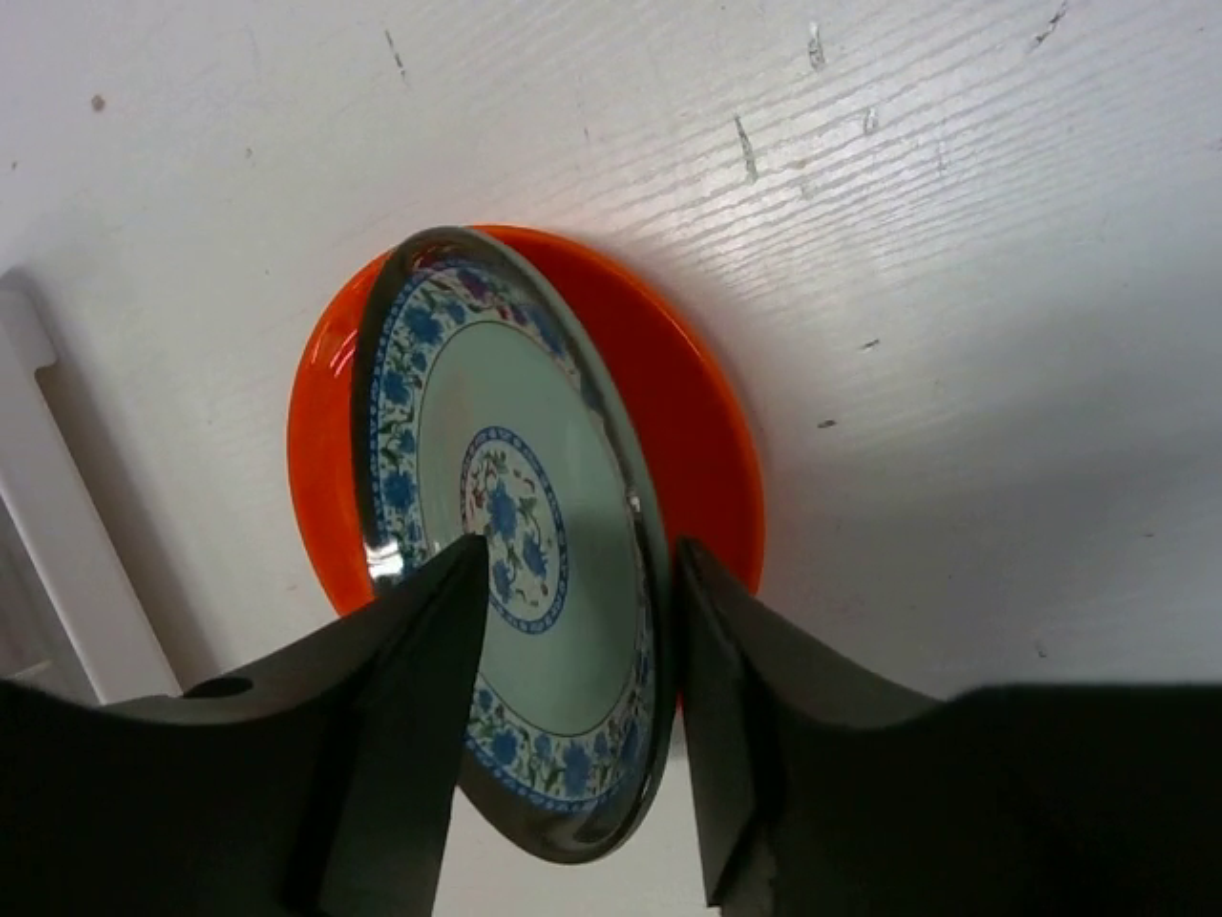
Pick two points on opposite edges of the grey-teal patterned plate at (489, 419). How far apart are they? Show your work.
Real size: about 13.7 cm
Edges: (420, 233), (609, 848)
Size in the image = sqrt((609 - 420)^2 + (848 - 233)^2) = 643 px
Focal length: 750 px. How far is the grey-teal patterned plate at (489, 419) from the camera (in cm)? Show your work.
Distance from the camera = focal length * real size / size in the image = 750 * 13.7 / 643 = 16.0 cm
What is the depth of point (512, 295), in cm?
15.0
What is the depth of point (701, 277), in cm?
18.8
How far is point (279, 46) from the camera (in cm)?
22.2
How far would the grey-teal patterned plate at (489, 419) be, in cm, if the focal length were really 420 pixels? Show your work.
Distance from the camera = focal length * real size / size in the image = 420 * 13.7 / 643 = 8.9 cm
